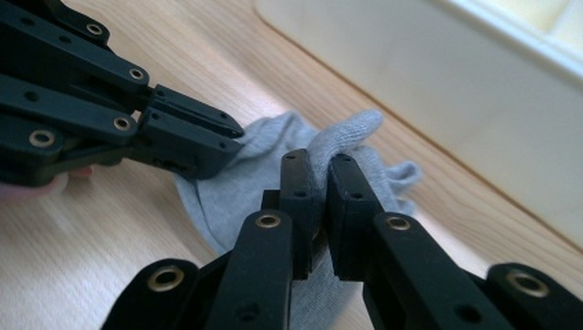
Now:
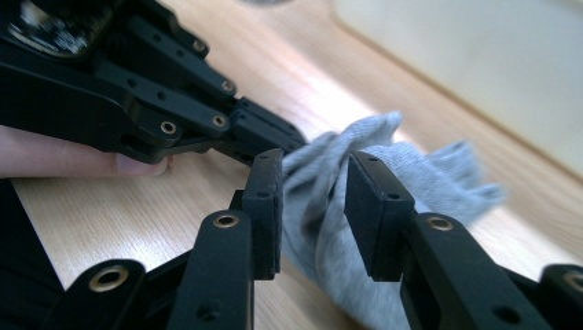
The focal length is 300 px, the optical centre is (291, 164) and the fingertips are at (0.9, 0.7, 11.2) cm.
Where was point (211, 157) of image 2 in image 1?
[130, 167]
